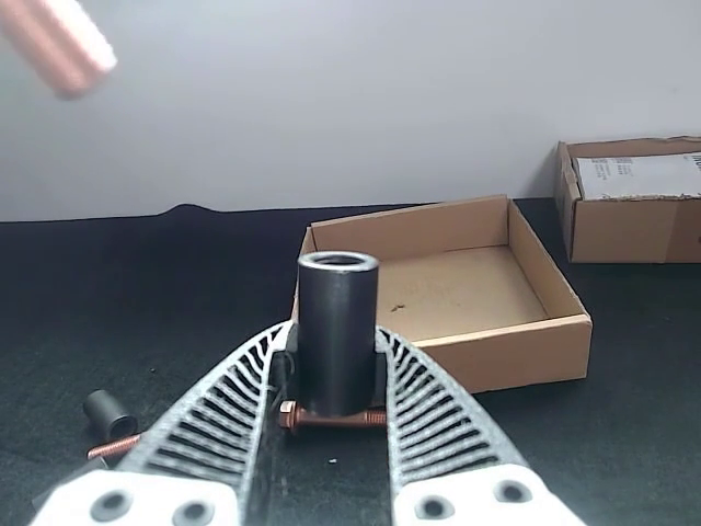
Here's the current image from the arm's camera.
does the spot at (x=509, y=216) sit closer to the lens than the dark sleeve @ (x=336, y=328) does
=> No
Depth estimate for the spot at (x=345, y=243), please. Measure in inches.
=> Around 15.2 inches.
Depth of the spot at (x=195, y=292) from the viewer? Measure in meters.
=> 0.402 meters or so.
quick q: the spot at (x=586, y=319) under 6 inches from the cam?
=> No
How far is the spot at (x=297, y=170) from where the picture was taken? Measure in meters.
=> Somewhere near 0.478 meters.
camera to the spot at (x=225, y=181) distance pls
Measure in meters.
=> It's 0.502 meters away.
